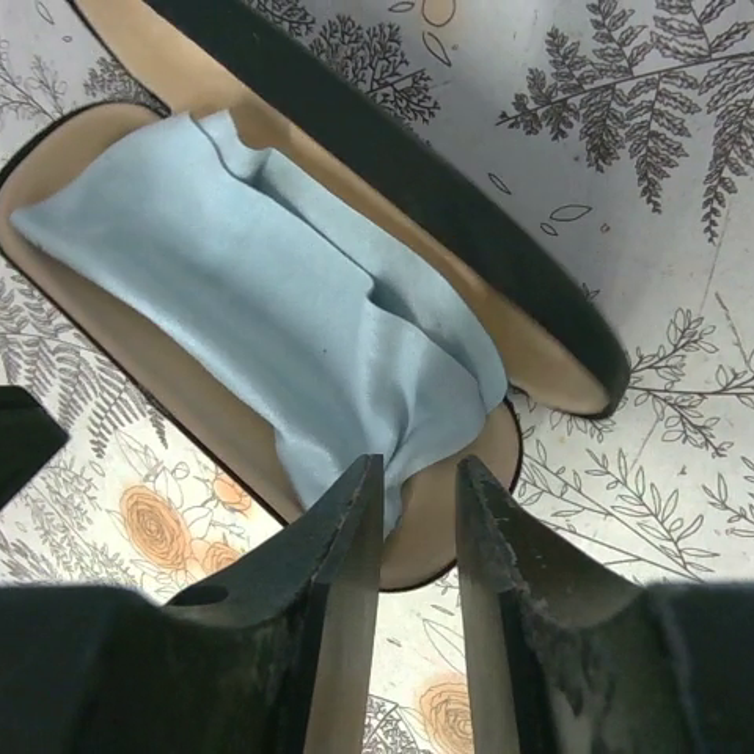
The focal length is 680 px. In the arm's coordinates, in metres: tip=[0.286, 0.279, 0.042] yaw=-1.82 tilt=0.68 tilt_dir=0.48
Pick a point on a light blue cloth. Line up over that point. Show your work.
Light blue cloth: pixel (314, 314)
Going straight down, the gripper lands at: (450, 439)
Error right in the image ~ -0.037 m
Error up in the image ~ 0.026 m
Image right, in the arm's axes = (cos(yaw), sin(yaw)) = (cos(-1.82), sin(-1.82)) = (-0.247, -0.969)
Image up, in the arm's axes = (-sin(yaw), cos(yaw)) = (0.969, -0.247)
Move = error right * image right + error up * image up = -0.037 * (-0.247, -0.969) + 0.026 * (0.969, -0.247) = (0.034, 0.029) m
Goal = tip + move = (0.286, 0.279) + (0.034, 0.029) = (0.320, 0.308) m
Length of the move = sqrt(0.034**2 + 0.029**2) = 0.045 m
Lined up already (within 0.02 m)? 0.045 >= 0.02, so no
